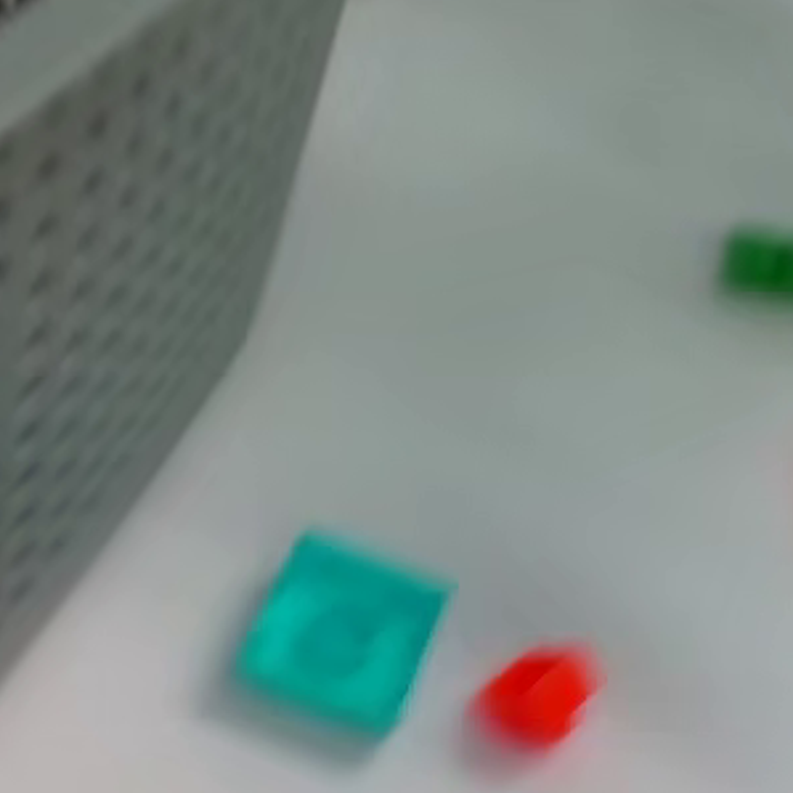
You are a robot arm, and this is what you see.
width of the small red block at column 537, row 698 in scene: 2 cm
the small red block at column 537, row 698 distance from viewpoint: 30 cm
